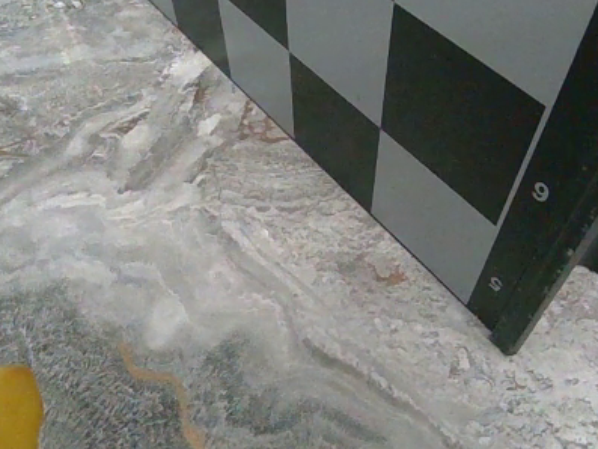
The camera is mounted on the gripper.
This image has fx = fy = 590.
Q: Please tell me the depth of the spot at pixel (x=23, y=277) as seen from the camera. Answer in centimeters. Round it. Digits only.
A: 18
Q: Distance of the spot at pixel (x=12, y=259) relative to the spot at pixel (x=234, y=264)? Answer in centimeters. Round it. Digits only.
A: 7
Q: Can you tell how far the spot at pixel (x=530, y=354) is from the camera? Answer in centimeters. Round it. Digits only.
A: 16
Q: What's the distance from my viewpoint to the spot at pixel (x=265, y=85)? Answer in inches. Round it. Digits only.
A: 8
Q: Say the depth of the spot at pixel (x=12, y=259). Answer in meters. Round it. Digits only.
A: 0.18
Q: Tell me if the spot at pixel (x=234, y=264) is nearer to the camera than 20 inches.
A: Yes
